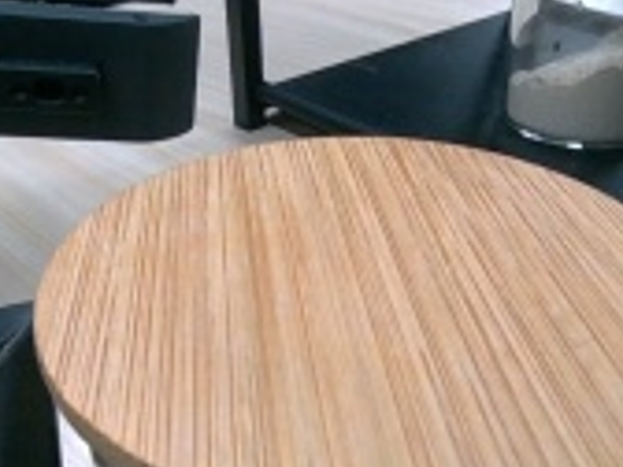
<question>Work out how far the spot at pixel 194,138 is from the camera's viewpoint.</question>
<answer>33.4 centimeters</answer>
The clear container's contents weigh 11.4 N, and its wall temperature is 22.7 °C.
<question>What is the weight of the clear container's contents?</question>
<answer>11.4 N</answer>
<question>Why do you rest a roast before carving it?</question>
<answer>So it keeps more of its juices</answer>
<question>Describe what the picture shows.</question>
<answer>A close view of a round, striped wood-grain top, with black parts and a clear container of greyish material behind it over a pale floor.</answer>
<question>distance camera the round wooden lid near 380,335</question>
<answer>7.4 centimeters</answer>
<question>Could you tell me how far apart the spot at pixel 98,428 and the round wooden lid near 380,335 really are?</question>
<answer>2.6 centimeters</answer>
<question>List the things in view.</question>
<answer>A round wood-grain top, a clear container with greyish contents, a flat black surface with an upright black post, a black part at the upper left, a dark object at the lower left and a pale floor.</answer>
<question>How far off is the spot at pixel 439,250 from whoever took this picture?</question>
<answer>7.5 centimeters</answer>
